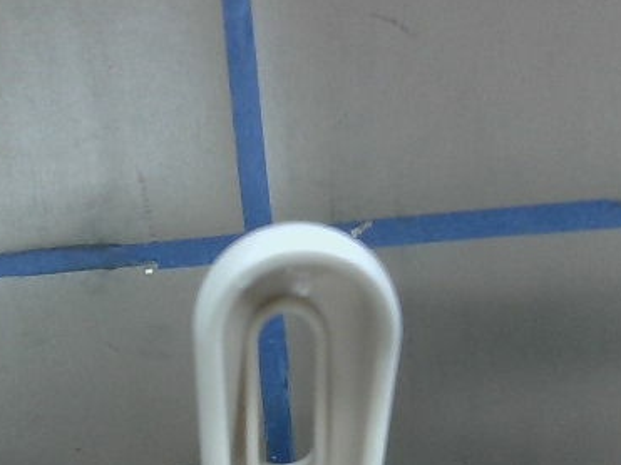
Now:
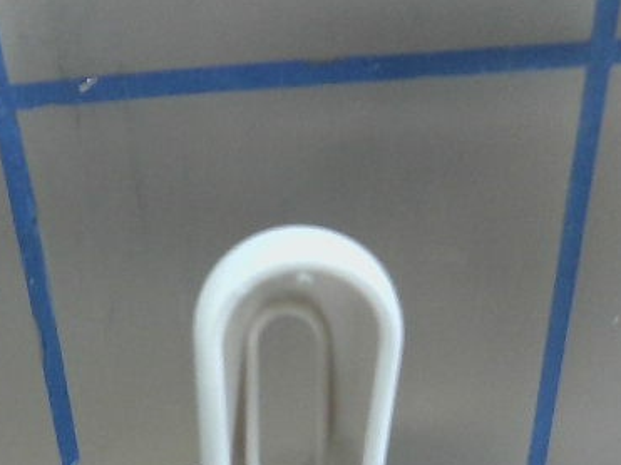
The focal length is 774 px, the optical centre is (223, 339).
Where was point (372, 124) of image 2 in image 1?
out of view
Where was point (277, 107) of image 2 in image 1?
[578, 252]
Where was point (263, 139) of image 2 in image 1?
[562, 288]
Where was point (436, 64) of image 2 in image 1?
out of view
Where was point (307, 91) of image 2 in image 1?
[614, 233]
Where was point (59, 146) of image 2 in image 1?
hidden
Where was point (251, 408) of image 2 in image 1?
moved
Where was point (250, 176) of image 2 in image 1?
[545, 331]
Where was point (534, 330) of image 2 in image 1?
out of view
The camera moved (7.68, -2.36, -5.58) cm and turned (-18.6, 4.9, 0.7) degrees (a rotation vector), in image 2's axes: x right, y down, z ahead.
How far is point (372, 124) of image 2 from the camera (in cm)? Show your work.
In image 1: out of view, so can't triangulate
Depth ≈ 31.0 cm
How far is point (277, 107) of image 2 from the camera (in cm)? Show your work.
In image 1: (578, 252)
Lens distortion: small
With the camera's turn undone = (578, 252) rotated by (18.6, -4.9, -0.7) degrees = (527, -18)
Shift in x = 527 - 277 = 250 px
Pixels from centre = 527 - 223 = 304 px
Depth = (focal length · move right - pixels from centre · move ahead) / shift = (774 · 7.68 - 304 · (-5.58)) / 250 = (5944.32 - (-1696.32)) / 250 = 7640.64 / 250 = 30.6 cm
